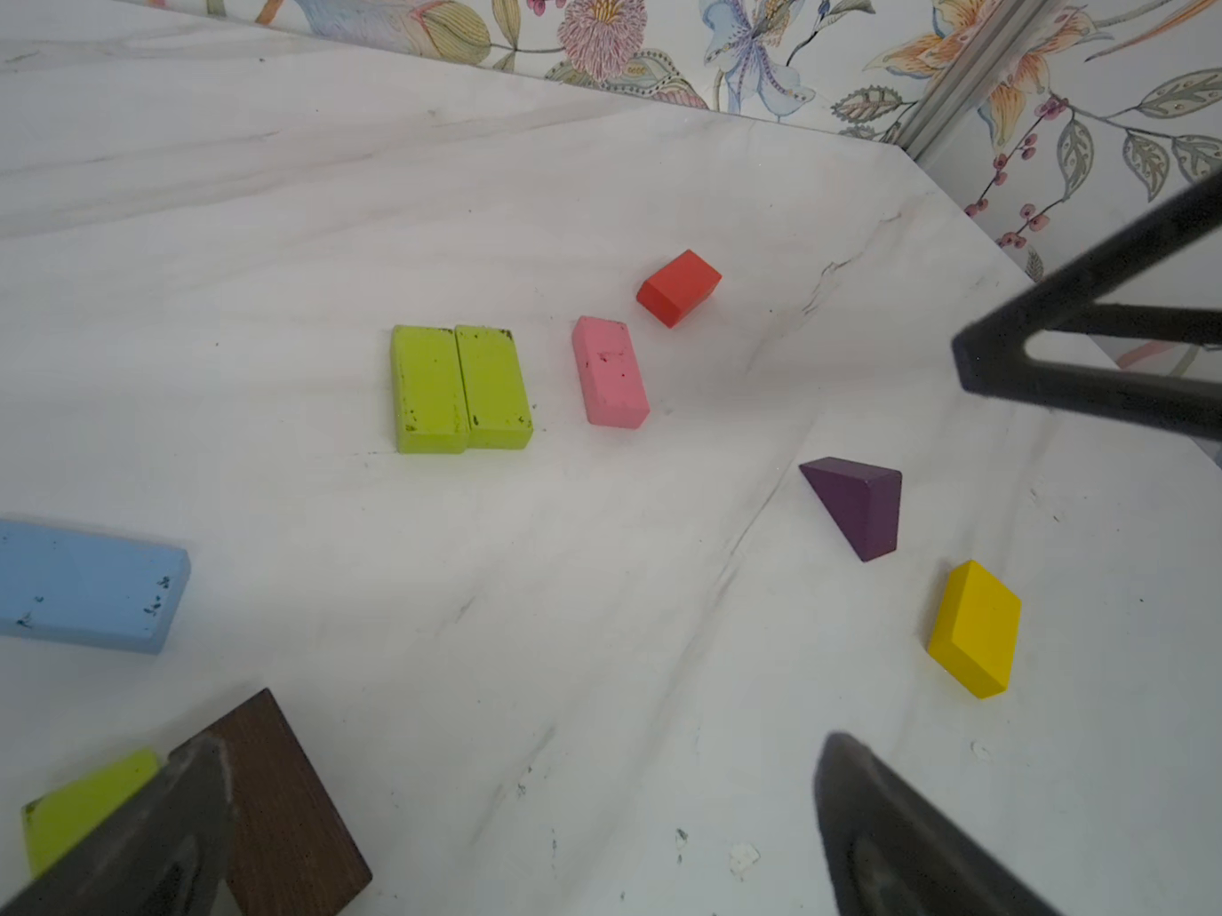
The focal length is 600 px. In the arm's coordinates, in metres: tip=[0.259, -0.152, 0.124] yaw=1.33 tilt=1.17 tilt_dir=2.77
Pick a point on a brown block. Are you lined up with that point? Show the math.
Brown block: at (299, 873)
Where the gripper would land, going straight down: (401, 861)
Offset right in the image ≈ -0.030 m
Offset up in the image ≈ -0.004 m
Image right, in the arm's axes = (cos(yaw), sin(yaw)) = (cos(1.33), sin(1.33)) = (0.238, 0.971)
Image up, in the arm's axes = (-sin(yaw), cos(yaw)) = (-0.971, 0.238)
Move = offset right · image right + offset up · image up = -0.030 · (0.238, 0.971) + (-0.004) · (-0.971, 0.238) = (-0.003, -0.030) m
New position = tip + move = (0.259, -0.152) + (-0.003, -0.030) = (0.256, -0.182) m
Length of the move = √((-0.003)² + (-0.030)²) = 0.030 m
Lined up (within 0.02 m)? 0.030 ≥ 0.02, so no
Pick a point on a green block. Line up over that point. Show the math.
Green block: at (500, 418)
Where the gripper would land, going straight down: (401, 861)
Offset right in the image ≈ 0.022 m
Offset up in the image ≈ 0.157 m
Image right, in the arm's axes = (cos(yaw), sin(yaw)) = (cos(1.33), sin(1.33)) = (0.238, 0.971)
Image up, in the arm's axes = (-sin(yaw), cos(yaw)) = (-0.971, 0.238)
Move = offset right · image right + offset up · image up = 0.022 · (0.238, 0.971) + 0.157 · (-0.971, 0.238) = (-0.147, 0.059) m
New position = tip + move = (0.259, -0.152) + (-0.147, 0.059) = (0.112, -0.093) m
Length of the move = √((-0.147)² + 0.059²) = 0.158 m
Lined up before the move (within 0.02 m)? 0.158 ≥ 0.02, so no
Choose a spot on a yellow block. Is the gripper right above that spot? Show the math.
Yellow block: at (974, 636)
Where the gripper would land, going straight down: (401, 861)
Offset right in the image ≈ 0.260 m
Offset up in the image ≈ 0.087 m
Image right, in the arm's axes = (cos(yaw), sin(yaw)) = (cos(1.33), sin(1.33)) = (0.238, 0.971)
Image up, in the arm's axes = (-sin(yaw), cos(yaw)) = (-0.971, 0.238)
Move = offset right · image right + offset up · image up = 0.260 · (0.238, 0.971) + 0.087 · (-0.971, 0.238) = (-0.023, 0.273) m
New position = tip + move = (0.259, -0.152) + (-0.023, 0.273) = (0.236, 0.121) m
Length of the move = √((-0.023)² + 0.273²) = 0.274 m
Lined up (within 0.02 m)? 0.274 ≥ 0.02, so no
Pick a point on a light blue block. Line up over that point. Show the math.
Light blue block: at (32, 581)
Where the gripper would land, going straight down: (401, 861)
Offset right in the image ≈ -0.121 m
Offset up in the image ≈ 0.062 m
Image right, in the arm's axes = (cos(yaw), sin(yaw)) = (cos(1.33), sin(1.33)) = (0.238, 0.971)
Image up, in the arm's axes = (-sin(yaw), cos(yaw)) = (-0.971, 0.238)
Move = offset right · image right + offset up · image up = -0.121 · (0.238, 0.971) + 0.062 · (-0.971, 0.238) = (-0.089, -0.103) m
New position = tip + move = (0.259, -0.152) + (-0.089, -0.103) = (0.170, -0.255) m
Length of the move = √((-0.089)² + (-0.103)²) = 0.136 m
Lined up before the move (within 0.02 m)? 0.136 ≥ 0.02, so no
